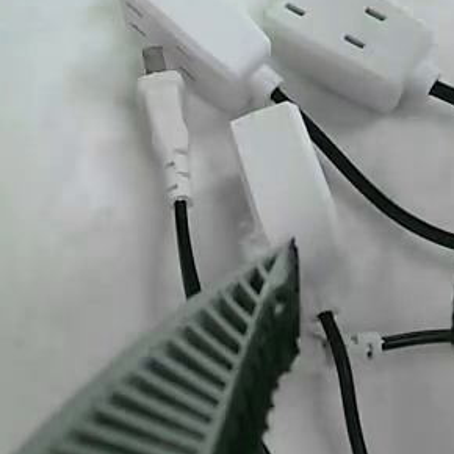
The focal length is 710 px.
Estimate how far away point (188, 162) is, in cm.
18.2
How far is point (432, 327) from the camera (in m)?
0.175
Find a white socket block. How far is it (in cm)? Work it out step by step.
Pixel: (340, 33)
Endpoints: (273, 1), (434, 82)
Span in the image = √((434 − 273)² + (82 − 1)²) = 180 px
True span ≈ 5.0 cm
Depth = focal length × true span / span in the image = 710 × 5.0 / 180 = 19.7 cm
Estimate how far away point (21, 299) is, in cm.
18.2
